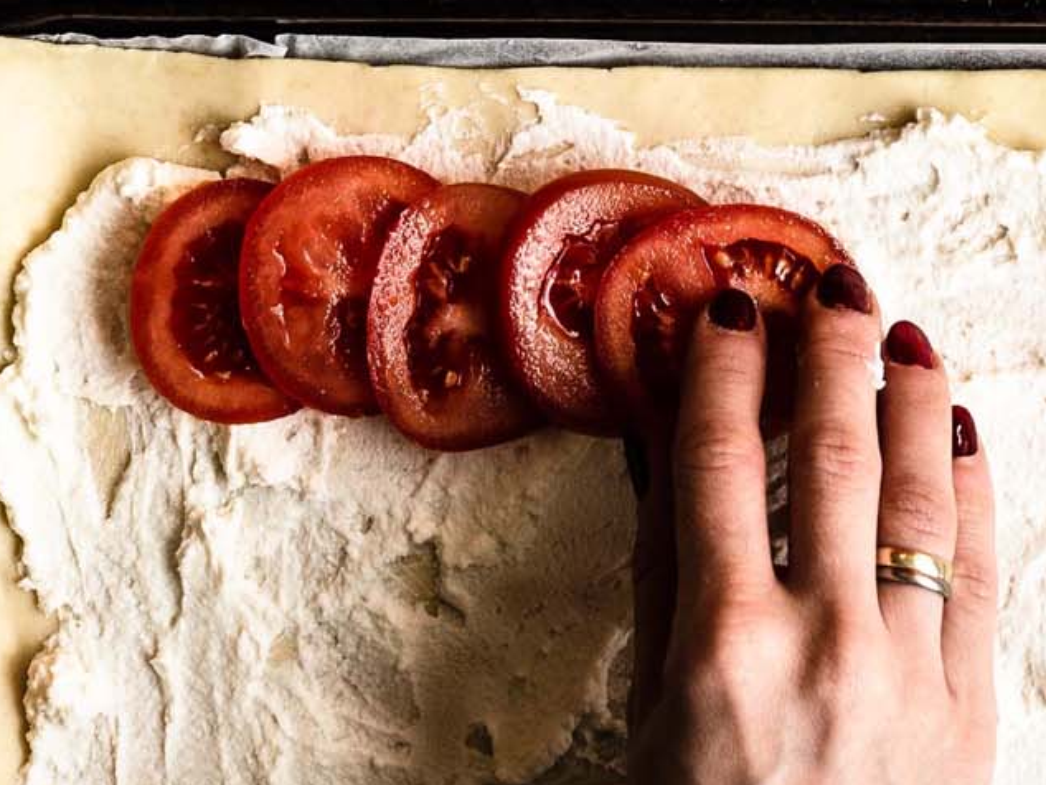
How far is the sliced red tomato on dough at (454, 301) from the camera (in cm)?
65.5
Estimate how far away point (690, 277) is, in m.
0.652
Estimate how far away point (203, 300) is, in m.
0.663
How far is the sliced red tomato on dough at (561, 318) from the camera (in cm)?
65.3
